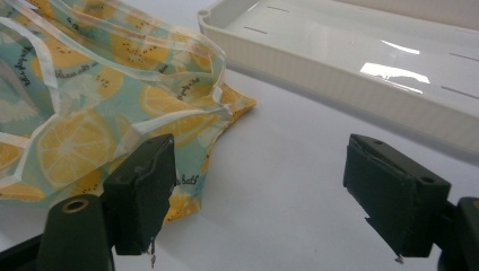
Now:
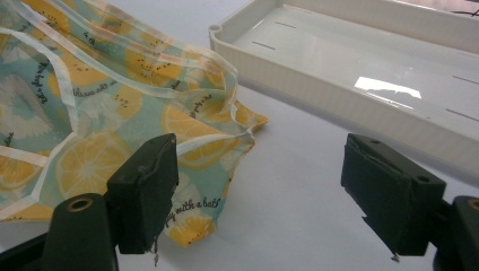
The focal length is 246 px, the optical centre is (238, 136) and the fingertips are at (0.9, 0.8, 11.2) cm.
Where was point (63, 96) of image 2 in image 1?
[45, 78]
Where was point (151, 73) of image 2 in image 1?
[138, 58]
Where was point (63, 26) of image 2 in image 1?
[47, 11]
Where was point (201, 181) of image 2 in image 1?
[179, 158]
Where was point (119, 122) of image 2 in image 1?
[98, 101]
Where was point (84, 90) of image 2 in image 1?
[66, 72]
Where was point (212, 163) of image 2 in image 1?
[190, 140]
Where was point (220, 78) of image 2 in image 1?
[208, 61]
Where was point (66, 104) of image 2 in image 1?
[48, 86]
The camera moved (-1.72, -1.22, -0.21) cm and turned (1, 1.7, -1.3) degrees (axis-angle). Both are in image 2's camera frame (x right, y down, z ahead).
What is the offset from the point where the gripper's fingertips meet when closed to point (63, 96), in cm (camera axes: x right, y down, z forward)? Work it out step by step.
Match in image 1: (45, 78)
Lens distortion: small
Corrected for the turn = (45, 78) rotated by (-1, -1.7, 1.3) degrees = (35, 77)
Disparity in x = 35 - 63 = -28 px
Pixels from centre = 35 - 238 = -203 px
Depth = (focal length * move right - pixels from centre * move ahead) / disparity = (246 * (-1.72) - (-203) * (-0.21)) / (-28) = (-423.12 - 42.63) / (-28) = -465.75 / (-28) = 16.6 cm
Right of the camera = (x - centre x) * depth / focal length = (63 - 238) * 16.6 / 246 = -11.8 cm
Down from the camera = (y - centre y) * depth / focal length = (96 - 136) * 16.6 / 246 = -2.7 cm
From the fingertips = (right, down, depth) - fingertips = (-11.8, -2.7, 16.6) - (0.9, 0.8, 11.2) = (-12.7, -3.5, 5.4) cm
If I closed now, would that point be between the fingertips? no
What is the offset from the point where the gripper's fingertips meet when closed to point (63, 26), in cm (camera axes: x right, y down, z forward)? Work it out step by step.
Match in image 1: (47, 11)
Lens distortion: small
Corrected for the turn = (47, 11) rotated by (-1, -1.7, 1.3) degrees = (40, 9)
Disparity in x = 40 - 63 = -23 px
Pixels from centre = 40 - 238 = -198 px
Depth = (focal length * move right - pixels from centre * move ahead) / disparity = (246 * (-1.72) - (-198) * (-0.21)) / (-23) = (-423.12 - 41.58) / (-23) = -464.7 / (-23) = 20.2 cm
Right of the camera = (x - centre x) * depth / focal length = (63 - 238) * 20.2 / 246 = -14.4 cm
Down from the camera = (y - centre y) * depth / focal length = (26 - 136) * 20.2 / 246 = -9.0 cm
From the fingertips = (right, down, depth) - fingertips = (-14.4, -9.0, 20.2) - (0.9, 0.8, 11.2) = (-15.3, -9.8, 9.0) cm
If I closed now, would that point be between the fingertips? no
